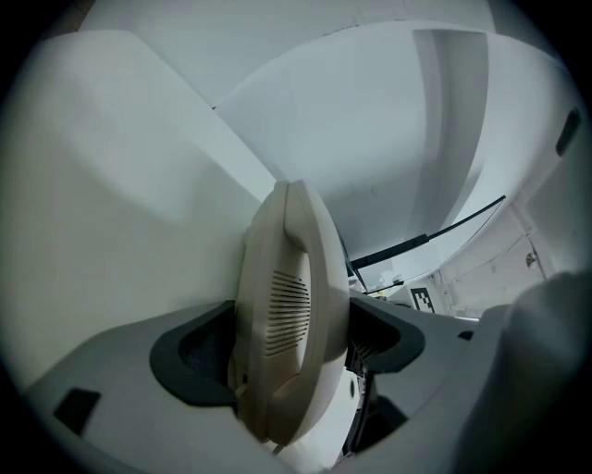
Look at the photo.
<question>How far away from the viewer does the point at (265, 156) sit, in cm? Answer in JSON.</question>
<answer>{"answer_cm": 40.9}</answer>
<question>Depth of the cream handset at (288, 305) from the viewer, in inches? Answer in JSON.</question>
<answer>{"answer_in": 3.1}</answer>
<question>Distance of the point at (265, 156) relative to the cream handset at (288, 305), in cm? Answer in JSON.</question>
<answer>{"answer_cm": 45.0}</answer>
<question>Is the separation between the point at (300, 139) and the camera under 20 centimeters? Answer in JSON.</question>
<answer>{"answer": false}</answer>
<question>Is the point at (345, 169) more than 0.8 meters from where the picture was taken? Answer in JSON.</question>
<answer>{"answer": false}</answer>
